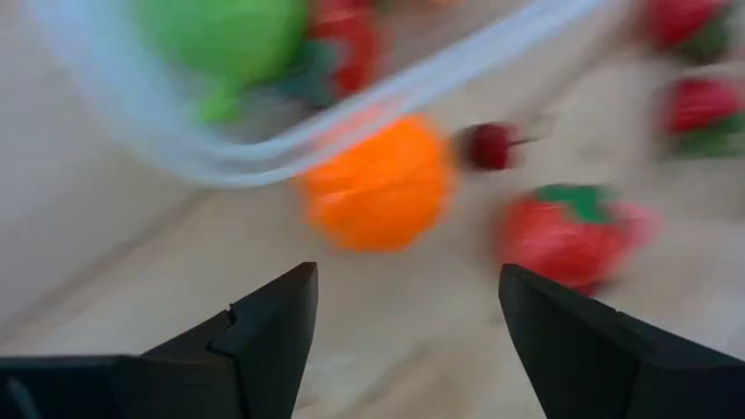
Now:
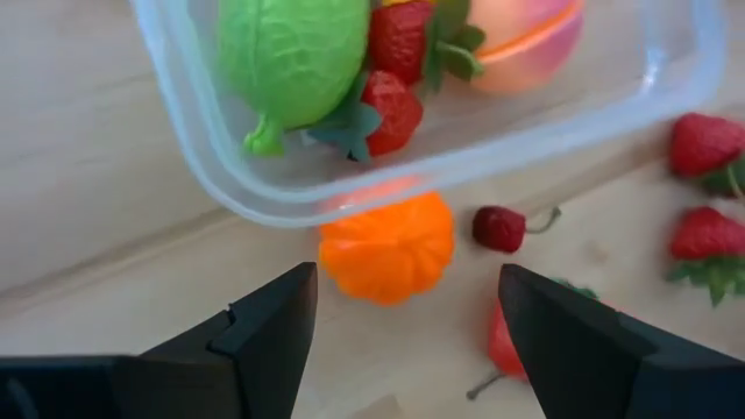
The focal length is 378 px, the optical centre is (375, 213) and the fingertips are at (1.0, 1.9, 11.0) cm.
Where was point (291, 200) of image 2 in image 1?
[266, 153]
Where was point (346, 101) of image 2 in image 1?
[302, 39]
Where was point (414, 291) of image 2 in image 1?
[417, 230]
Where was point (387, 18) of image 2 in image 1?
out of view
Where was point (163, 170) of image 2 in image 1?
[125, 169]
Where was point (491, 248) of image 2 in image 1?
[490, 168]
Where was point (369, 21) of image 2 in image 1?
out of view
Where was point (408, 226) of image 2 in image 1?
[393, 165]
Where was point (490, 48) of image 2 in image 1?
out of view
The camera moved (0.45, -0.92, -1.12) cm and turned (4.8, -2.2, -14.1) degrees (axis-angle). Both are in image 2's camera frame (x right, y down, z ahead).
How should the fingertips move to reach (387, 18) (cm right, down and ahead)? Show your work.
Same point in image 1: out of view, so can't triangulate
Estimated depth ≈ 13.2 cm
Right of the camera = (x - centre x) * depth / focal length = (387 - 375) * 13.2 / 378 = 0.4 cm
Down from the camera = (y - centre y) * depth / focal length = (18 - 213) * 13.2 / 378 = -6.8 cm
Offset = (right, down, depth) - fingertips = (0.4, -6.8, 13.2) - (1.0, 1.9, 11.0) = (-0.6, -8.7, 2.2) cm
If I closed now, would that point be between the fingertips? no
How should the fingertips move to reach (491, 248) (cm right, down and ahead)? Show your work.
Same point in image 1: (490, 168)
Lens distortion: small
With the camera's turn undone = (490, 168) rotated by (-4.8, 2.2, 14.1) degrees = (509, 231)
Parallax in x = 509 - 491 = 18 px
Pixels from centre = 509 - 375 = 134 px
Depth = (focal length * move right - pixels from centre * move ahead) / parallax = (378 * 0.45 - 134 * (-1.12)) / 18 = (170.1 - (-150.08)) / 18 = 320.18 / 18 = 17.8 cm
Right of the camera = (x - centre x) * depth / focal length = (491 - 375) * 17.8 / 378 = 5.5 cm
Down from the camera = (y - centre y) * depth / focal length = (248 - 213) * 17.8 / 378 = 1.6 cm
Offset = (right, down, depth) - fingertips = (5.5, 1.6, 17.8) - (1.0, 1.9, 11.0) = (4.5, -0.3, 6.8) cm
If I closed now, would that point be between the fingertips? no
